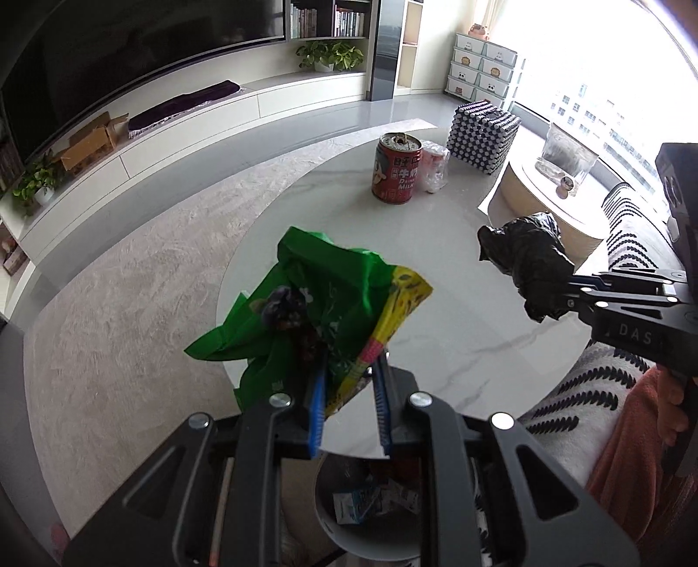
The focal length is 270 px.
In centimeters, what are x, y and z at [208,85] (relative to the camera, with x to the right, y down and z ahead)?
(-93.6, -130.0, 121.2)

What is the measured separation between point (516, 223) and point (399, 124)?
1688 millimetres

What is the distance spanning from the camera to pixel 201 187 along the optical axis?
3.366 ft

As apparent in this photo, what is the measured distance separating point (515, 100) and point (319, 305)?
3.124 meters

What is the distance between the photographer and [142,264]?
76.7 centimetres

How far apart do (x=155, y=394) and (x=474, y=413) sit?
0.745 metres

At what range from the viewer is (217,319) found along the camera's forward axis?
0.259 meters

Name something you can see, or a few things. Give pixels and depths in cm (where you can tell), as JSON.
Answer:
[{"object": "grey bin", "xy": [331, 519]}, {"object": "round white table", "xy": [436, 313], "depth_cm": 27.7}, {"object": "low white cabinet", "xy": [175, 131], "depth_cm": 106.5}, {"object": "carpet", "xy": [109, 305]}]

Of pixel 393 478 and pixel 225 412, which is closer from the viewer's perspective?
pixel 393 478

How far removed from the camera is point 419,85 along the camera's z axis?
1957 mm

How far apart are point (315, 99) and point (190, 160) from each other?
0.936 m

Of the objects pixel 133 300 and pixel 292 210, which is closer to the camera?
pixel 292 210

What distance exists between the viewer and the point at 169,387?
1.819 feet

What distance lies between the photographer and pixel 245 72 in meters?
1.310

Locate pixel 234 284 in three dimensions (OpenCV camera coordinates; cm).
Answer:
(-13.2, 0.1, 28.4)

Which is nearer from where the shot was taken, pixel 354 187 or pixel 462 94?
pixel 354 187

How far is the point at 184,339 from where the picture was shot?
25.03 inches

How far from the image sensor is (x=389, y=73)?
5.278 feet
